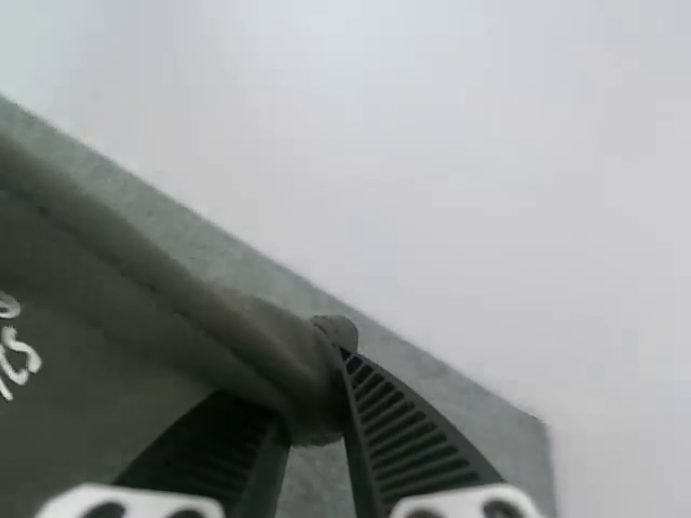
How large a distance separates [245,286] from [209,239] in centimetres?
6.2

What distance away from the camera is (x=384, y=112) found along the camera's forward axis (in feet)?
1.403

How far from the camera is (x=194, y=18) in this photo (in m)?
0.433

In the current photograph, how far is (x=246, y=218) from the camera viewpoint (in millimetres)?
526

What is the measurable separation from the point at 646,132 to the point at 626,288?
0.158 metres

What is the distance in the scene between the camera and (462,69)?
0.403 meters

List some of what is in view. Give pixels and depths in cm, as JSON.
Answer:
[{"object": "pale wall", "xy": [452, 130], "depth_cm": 42.3}]

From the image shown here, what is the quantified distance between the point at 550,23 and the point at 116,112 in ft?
1.328

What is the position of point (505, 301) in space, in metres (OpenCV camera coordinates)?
(0.177, 0.049, 0.528)

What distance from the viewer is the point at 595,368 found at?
55.0 centimetres

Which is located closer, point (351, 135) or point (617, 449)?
point (351, 135)

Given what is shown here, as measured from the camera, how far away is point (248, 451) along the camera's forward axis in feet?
0.300

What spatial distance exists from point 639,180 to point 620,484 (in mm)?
338

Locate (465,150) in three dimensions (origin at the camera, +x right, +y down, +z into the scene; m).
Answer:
(0.110, -0.093, 0.432)

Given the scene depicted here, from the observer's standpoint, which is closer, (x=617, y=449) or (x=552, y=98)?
(x=552, y=98)

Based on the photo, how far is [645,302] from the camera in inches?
18.77

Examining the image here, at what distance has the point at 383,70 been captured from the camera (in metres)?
0.416
